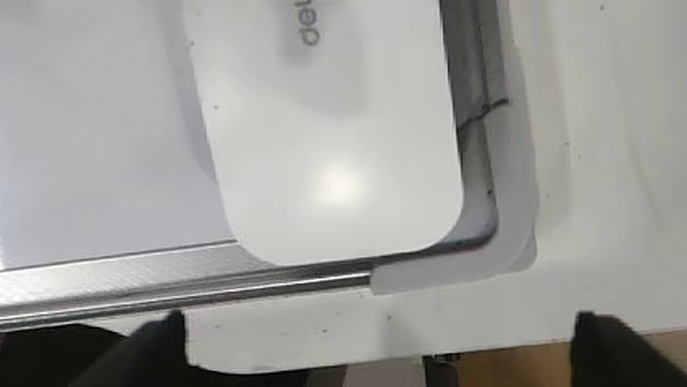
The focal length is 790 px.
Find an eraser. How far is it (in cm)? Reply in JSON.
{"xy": [320, 70], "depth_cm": 18.8}
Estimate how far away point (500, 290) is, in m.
0.243
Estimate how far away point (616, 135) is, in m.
0.229
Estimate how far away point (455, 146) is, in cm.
19.3
